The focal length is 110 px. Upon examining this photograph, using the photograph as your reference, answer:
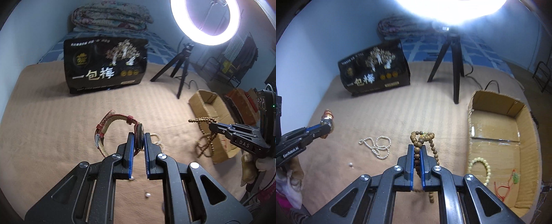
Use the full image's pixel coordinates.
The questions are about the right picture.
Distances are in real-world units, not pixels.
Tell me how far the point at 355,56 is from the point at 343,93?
0.668 ft

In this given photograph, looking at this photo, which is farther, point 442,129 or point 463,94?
point 463,94

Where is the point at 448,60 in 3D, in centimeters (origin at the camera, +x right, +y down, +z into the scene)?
(15.7, -27.3, 41.8)

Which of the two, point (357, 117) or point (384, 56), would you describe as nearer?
point (384, 56)

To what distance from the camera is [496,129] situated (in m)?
0.196

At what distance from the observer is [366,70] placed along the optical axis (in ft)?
0.926

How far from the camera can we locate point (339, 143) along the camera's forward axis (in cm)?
24.8

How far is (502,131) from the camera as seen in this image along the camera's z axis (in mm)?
190

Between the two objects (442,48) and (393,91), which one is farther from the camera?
(393,91)

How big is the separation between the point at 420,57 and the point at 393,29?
60.5cm

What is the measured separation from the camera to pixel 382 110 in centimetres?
28.7

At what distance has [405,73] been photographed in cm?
29.1

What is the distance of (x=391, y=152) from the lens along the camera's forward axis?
0.716 feet

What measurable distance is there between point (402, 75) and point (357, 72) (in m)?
0.150

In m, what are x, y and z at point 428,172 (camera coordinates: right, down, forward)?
(0.010, 0.041, 0.075)

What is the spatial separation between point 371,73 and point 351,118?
0.155 m

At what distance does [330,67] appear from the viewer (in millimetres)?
431
